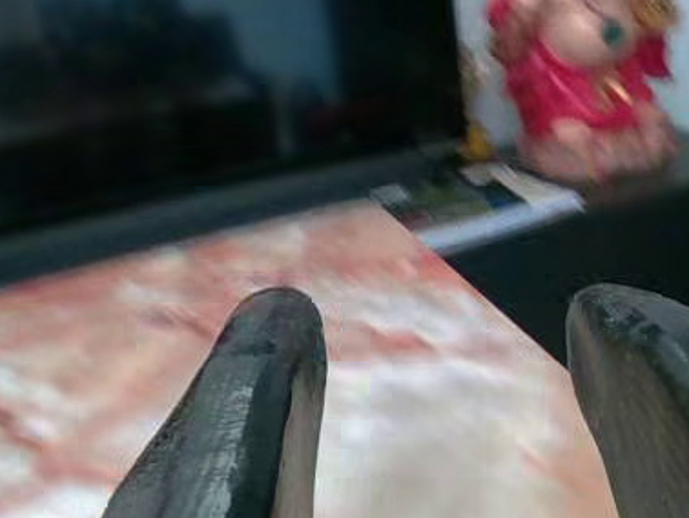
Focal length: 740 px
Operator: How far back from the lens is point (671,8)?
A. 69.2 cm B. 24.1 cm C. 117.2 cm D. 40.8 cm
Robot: C.
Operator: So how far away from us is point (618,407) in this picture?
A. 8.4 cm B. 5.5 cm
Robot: A.
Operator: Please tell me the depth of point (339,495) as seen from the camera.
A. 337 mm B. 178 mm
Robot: A.
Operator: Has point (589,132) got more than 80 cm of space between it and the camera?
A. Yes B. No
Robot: A.
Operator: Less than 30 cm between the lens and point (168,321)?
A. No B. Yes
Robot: A.
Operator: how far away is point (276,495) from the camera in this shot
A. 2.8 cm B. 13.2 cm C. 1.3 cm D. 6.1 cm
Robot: D.
